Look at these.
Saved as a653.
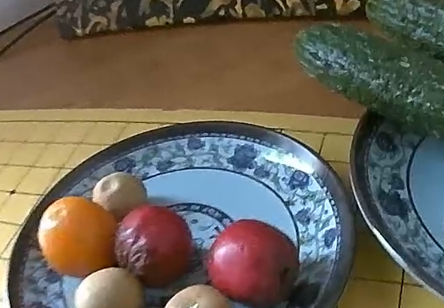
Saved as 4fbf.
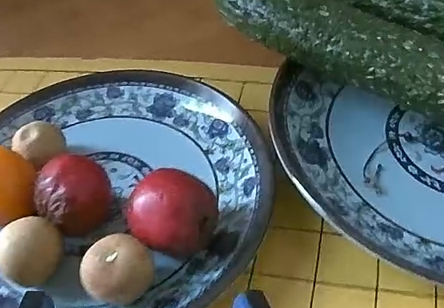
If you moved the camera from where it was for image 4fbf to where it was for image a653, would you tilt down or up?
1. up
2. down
1
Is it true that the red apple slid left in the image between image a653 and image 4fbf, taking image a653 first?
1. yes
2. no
1
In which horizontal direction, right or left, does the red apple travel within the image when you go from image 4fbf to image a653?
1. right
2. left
1
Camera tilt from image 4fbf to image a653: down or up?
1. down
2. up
2
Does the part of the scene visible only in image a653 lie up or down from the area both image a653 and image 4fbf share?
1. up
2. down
1
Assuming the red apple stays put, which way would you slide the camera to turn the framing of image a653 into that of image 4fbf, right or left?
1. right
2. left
1
